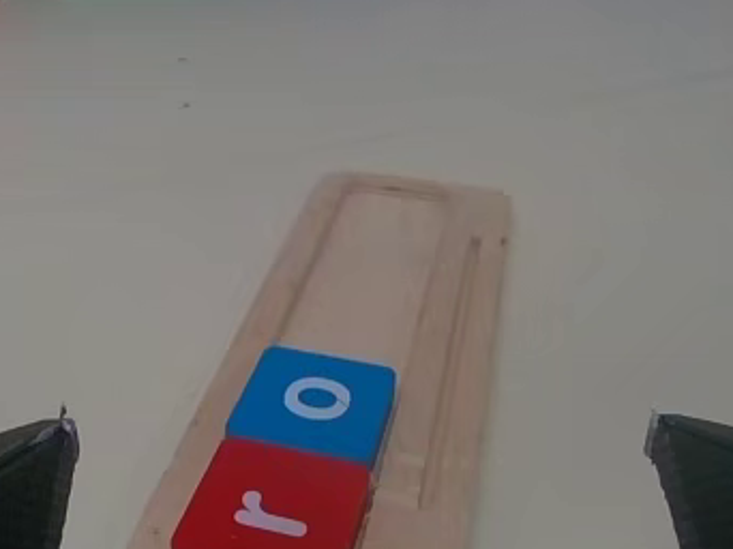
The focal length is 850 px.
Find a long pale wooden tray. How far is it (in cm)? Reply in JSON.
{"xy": [442, 314], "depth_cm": 21.3}
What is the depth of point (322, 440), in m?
0.166
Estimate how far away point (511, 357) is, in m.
0.207
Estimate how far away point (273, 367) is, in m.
0.184
